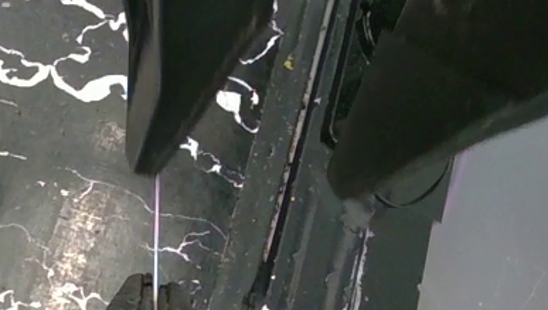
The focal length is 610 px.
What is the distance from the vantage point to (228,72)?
9.8 cm

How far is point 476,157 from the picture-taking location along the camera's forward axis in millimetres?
510

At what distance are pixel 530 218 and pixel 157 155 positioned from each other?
18.42 inches

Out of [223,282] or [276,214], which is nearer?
[223,282]

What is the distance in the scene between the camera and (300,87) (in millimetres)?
432

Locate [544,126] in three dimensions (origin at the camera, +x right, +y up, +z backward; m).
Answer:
(0.223, 0.021, -0.565)

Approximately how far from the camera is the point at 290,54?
433 mm

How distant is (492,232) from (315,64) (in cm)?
19.4

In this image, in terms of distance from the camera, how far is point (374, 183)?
14.8cm

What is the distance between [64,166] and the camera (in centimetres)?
32.4

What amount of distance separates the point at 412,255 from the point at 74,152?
0.251 metres

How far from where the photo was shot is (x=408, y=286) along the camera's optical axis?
0.442m

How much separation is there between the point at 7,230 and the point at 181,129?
0.225 m

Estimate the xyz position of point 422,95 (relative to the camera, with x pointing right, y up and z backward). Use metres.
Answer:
(0.029, 0.012, -0.132)

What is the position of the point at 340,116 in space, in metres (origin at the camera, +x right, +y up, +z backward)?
(0.043, 0.025, -0.441)

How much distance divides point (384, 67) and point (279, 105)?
0.271m

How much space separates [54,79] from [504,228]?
36.2 centimetres

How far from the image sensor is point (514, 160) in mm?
535

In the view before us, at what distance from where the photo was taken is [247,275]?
0.377 metres
